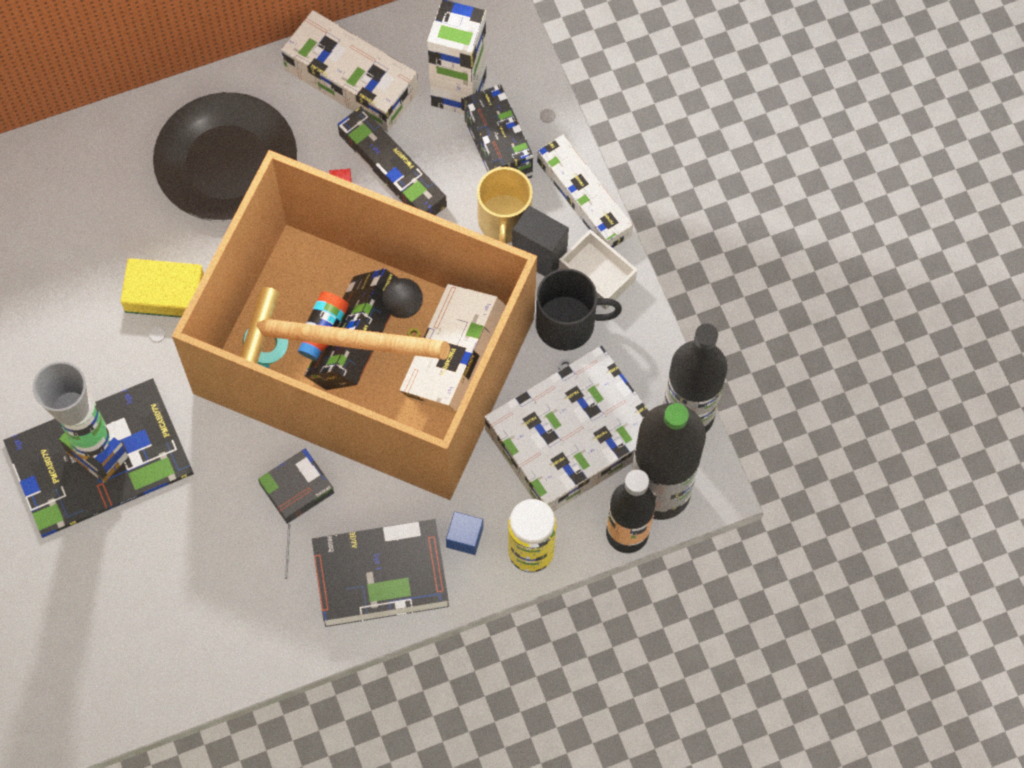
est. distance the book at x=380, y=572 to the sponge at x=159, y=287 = 0.5 m
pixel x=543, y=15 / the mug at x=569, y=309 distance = 1.3 m
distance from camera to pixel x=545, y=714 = 3.8 m
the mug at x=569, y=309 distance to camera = 3.2 m
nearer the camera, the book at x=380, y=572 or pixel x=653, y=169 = the book at x=380, y=572
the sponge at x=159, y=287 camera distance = 3.2 m
